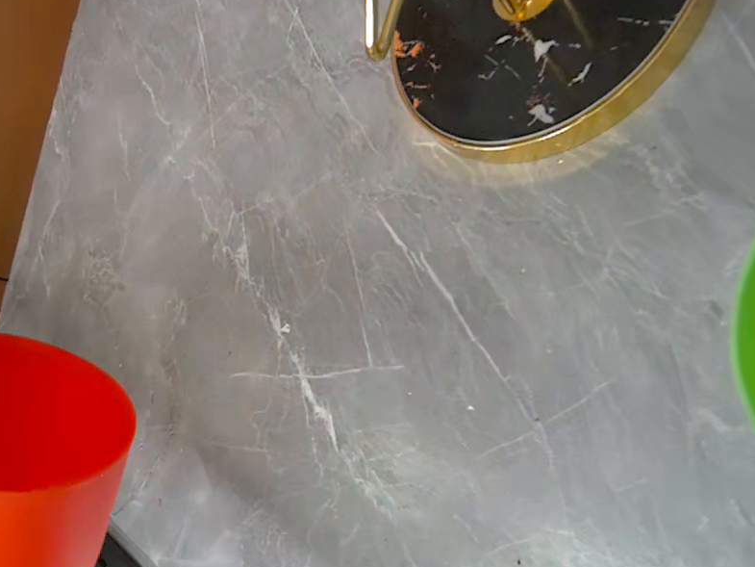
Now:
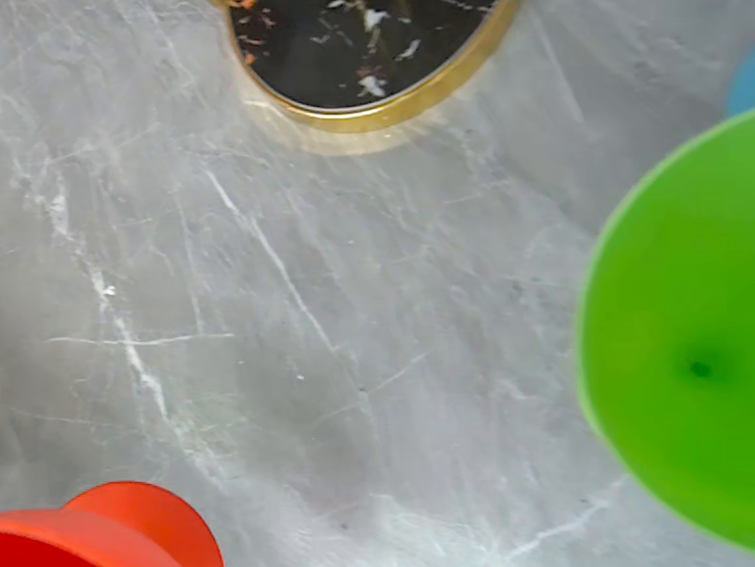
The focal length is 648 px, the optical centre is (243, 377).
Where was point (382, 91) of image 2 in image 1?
[552, 118]
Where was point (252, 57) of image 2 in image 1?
[418, 101]
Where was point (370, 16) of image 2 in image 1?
[539, 47]
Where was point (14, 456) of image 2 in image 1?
[202, 482]
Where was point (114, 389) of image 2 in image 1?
[289, 420]
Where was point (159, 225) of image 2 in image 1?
[331, 266]
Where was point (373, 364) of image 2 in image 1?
[548, 393]
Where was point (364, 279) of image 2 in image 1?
[538, 307]
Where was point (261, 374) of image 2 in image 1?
[429, 405]
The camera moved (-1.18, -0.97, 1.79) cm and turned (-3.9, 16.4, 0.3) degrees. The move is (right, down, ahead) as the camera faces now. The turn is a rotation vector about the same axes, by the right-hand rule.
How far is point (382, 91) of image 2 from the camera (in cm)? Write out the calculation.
Same point in image 1: (552, 118)
Lens distortion: small, but non-square pixels can throw off triangulation
Depth: about 30.9 cm
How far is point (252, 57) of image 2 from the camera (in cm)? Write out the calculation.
Same point in image 1: (418, 101)
Lens distortion: small, but non-square pixels can throw off triangulation
Depth: about 34.0 cm
